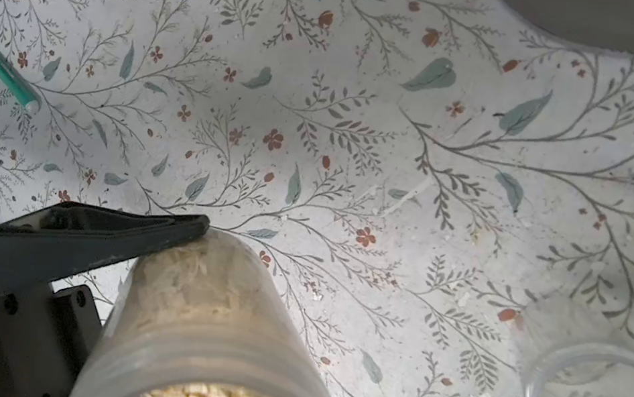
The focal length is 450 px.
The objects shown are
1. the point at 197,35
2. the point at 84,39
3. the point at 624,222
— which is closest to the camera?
the point at 624,222

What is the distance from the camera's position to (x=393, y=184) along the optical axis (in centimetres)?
36.0

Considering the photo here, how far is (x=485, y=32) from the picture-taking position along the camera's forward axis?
1.126 feet

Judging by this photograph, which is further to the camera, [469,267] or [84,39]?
[84,39]

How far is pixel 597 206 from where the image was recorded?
0.327 m

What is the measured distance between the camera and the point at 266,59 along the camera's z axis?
0.388 metres

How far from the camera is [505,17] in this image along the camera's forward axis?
34.0 centimetres

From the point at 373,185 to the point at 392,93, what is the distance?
0.207ft

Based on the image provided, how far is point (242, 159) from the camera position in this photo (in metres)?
0.394

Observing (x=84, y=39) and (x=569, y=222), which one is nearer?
(x=569, y=222)

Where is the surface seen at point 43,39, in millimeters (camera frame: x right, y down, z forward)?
(-306, -169, 462)

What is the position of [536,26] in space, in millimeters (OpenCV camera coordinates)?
(121, -92, 314)

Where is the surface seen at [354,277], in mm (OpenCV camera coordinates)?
(25, 58, 367)

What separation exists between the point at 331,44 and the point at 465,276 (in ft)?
0.615

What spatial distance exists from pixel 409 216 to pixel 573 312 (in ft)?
0.364

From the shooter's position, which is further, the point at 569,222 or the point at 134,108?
the point at 134,108

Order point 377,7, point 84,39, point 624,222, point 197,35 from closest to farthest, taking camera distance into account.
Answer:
point 624,222 → point 377,7 → point 197,35 → point 84,39

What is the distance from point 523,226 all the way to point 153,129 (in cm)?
31.1

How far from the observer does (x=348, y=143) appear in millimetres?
369

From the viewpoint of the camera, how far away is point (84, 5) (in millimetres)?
444

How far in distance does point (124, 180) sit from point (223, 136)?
12.1 cm

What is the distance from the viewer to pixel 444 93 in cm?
35.0
